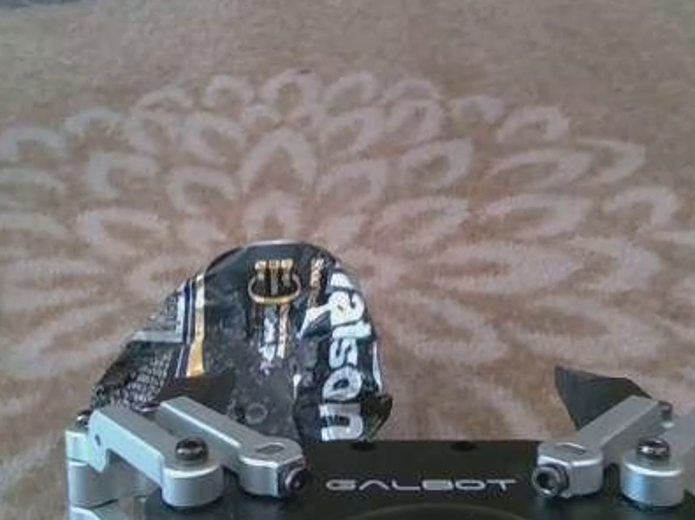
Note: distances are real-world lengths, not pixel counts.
1. What's the as-the-crow-flies distance from point <9, 280> to point <178, 187>? Don't use digits.
ten centimetres
2. What is the distance between the camera and point <477, 67>? Don't use digits.
forty-eight centimetres
3. What depth does the camera see point <178, 187> at? Don't use digits.
thirty-seven centimetres
4. Give the depth of point <544, 69> relative to the camera. Don't use digits.
forty-seven centimetres
5. Please report the distance between the lens and point <9, 280>. Don't use digits.
thirty-two centimetres
